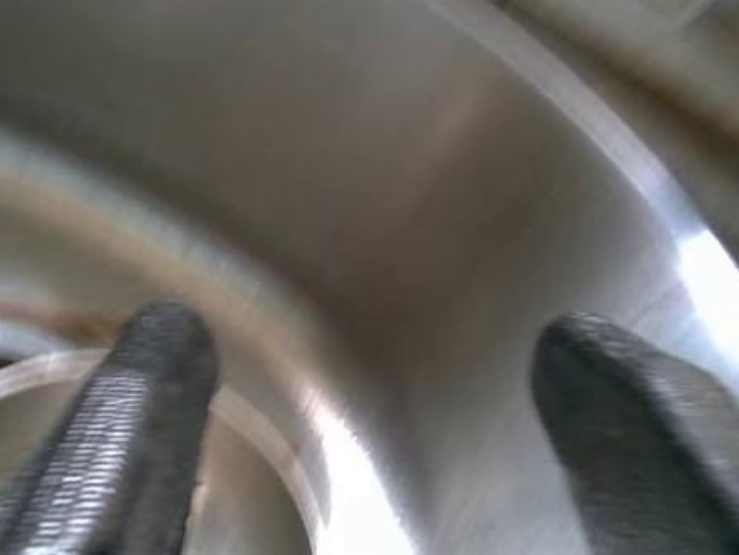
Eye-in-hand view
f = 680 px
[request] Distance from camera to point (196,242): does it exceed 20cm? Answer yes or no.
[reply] Yes
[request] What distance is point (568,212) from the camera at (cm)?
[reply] About 28.6cm
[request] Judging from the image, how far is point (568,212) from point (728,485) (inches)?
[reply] About 9.1in
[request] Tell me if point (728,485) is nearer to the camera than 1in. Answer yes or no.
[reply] No
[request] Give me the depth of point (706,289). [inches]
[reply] About 10.0in
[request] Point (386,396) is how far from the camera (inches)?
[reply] About 13.8in
